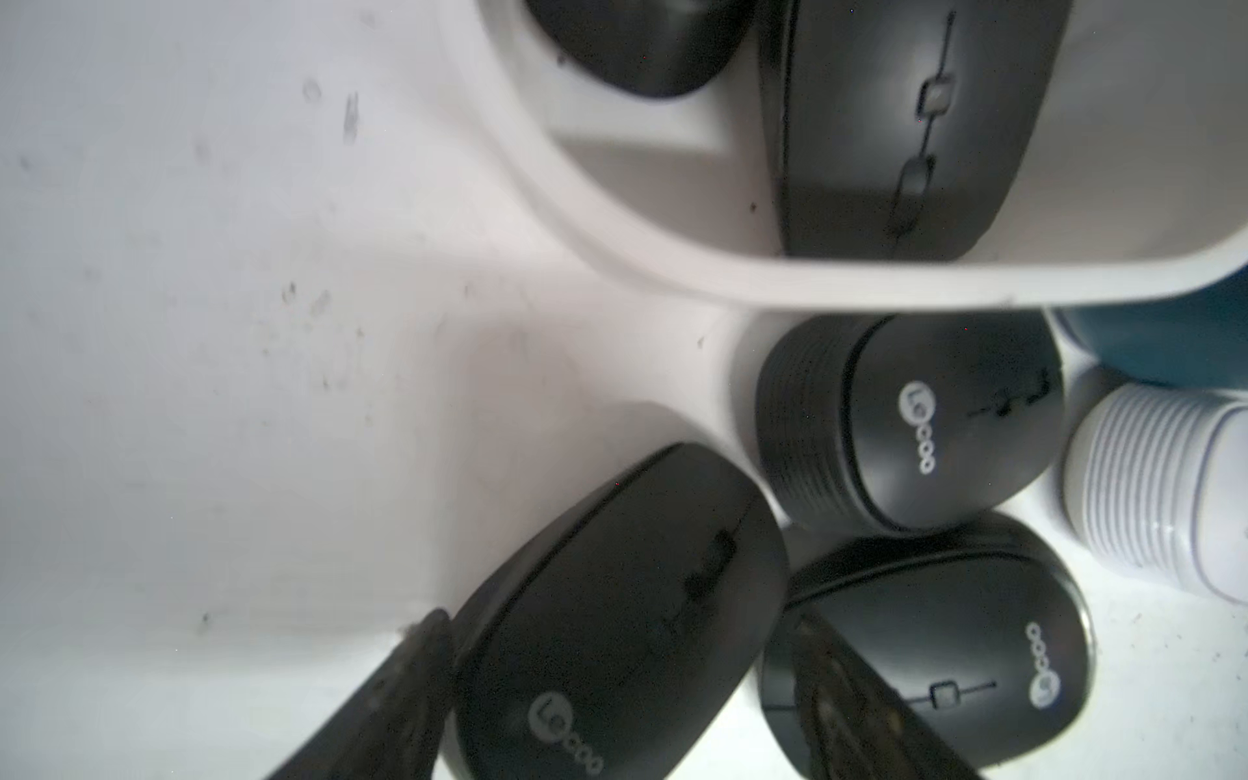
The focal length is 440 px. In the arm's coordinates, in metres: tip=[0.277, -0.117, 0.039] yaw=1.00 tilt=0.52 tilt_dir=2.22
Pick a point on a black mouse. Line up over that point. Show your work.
Black mouse: pixel (608, 642)
Going straight down, the gripper lands at: (621, 629)
Offset right in the image ≈ -0.003 m
Offset up in the image ≈ -0.002 m
Image right, in the arm's axes = (cos(yaw), sin(yaw)) = (cos(1.00), sin(1.00)) = (0.540, 0.841)
Image up, in the arm's axes = (-sin(yaw), cos(yaw)) = (-0.841, 0.540)
Move = offset right × image right + offset up × image up = -0.003 × (0.540, 0.841) + (-0.002) × (-0.841, 0.540) = (0.000, -0.004) m
New position = tip + move = (0.277, -0.117) + (0.000, -0.004) = (0.277, -0.121) m
Distance to move = √(0.000² + (-0.004)²) = 0.004 m
Lined up already (within 0.02 m)? 0.004 < 0.02, so yes
